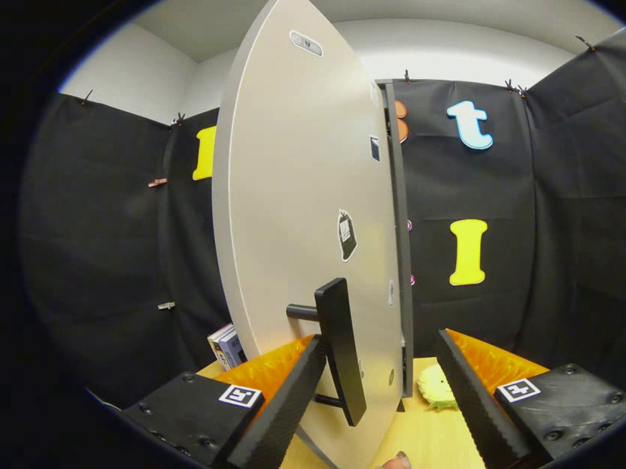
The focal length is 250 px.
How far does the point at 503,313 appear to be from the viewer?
0.770 meters

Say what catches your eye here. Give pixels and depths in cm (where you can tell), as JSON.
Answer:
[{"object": "shoe cabinet door", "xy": [297, 200]}, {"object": "tabletop", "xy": [433, 440]}, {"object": "books", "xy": [227, 346], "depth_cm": 63.8}]

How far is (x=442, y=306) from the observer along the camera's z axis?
0.862m

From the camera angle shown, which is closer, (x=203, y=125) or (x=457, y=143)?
(x=457, y=143)

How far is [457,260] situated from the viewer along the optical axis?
83.2 cm

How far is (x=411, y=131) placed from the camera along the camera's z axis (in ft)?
2.749

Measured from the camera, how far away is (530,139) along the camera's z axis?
65.8cm

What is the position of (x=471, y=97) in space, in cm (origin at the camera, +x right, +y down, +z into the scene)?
(63.3, -70.2, 74.4)

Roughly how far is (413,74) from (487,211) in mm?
813

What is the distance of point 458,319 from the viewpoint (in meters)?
0.842

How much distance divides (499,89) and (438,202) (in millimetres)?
738

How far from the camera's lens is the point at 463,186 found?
2.611ft

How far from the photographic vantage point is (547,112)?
506 mm

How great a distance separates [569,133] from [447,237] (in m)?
0.695

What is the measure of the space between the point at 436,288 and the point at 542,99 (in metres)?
1.048

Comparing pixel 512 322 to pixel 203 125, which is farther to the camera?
pixel 203 125

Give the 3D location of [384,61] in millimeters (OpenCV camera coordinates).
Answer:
(274, -980, 885)
